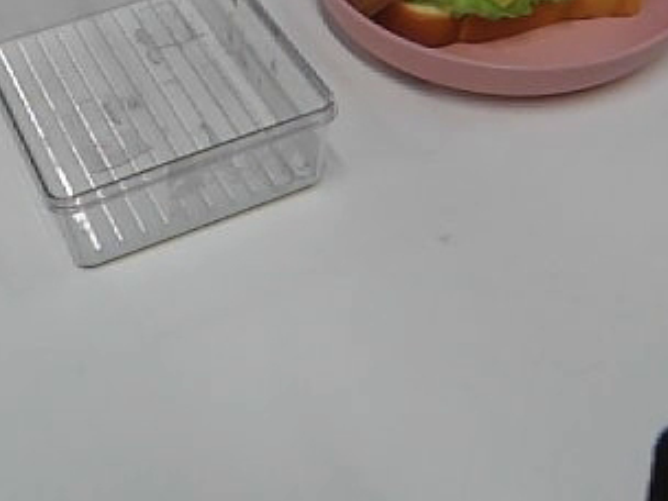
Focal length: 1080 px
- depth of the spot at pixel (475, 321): 18 inches
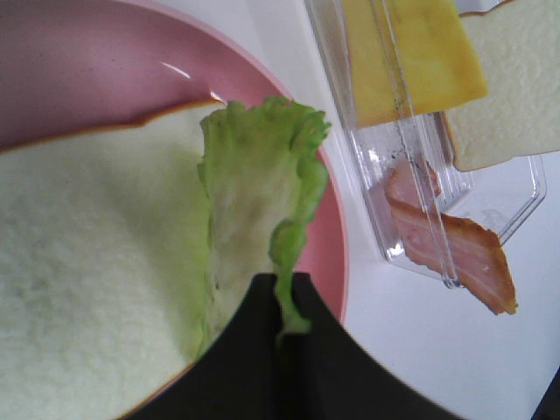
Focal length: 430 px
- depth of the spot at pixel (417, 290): 12 inches
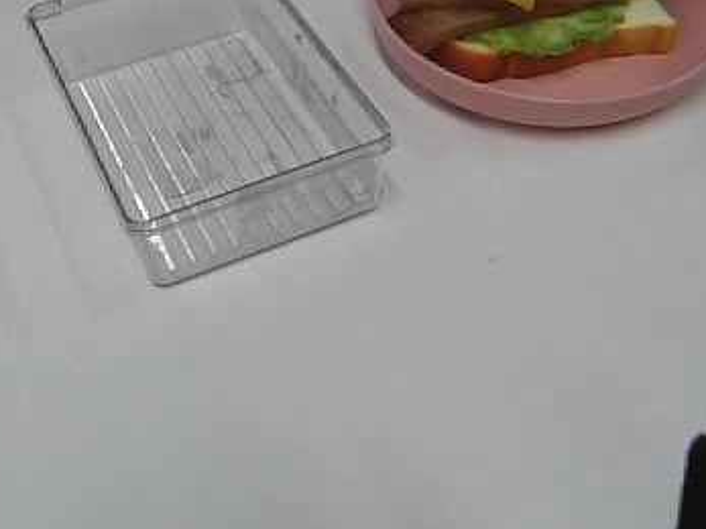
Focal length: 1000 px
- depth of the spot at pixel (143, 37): 23 inches
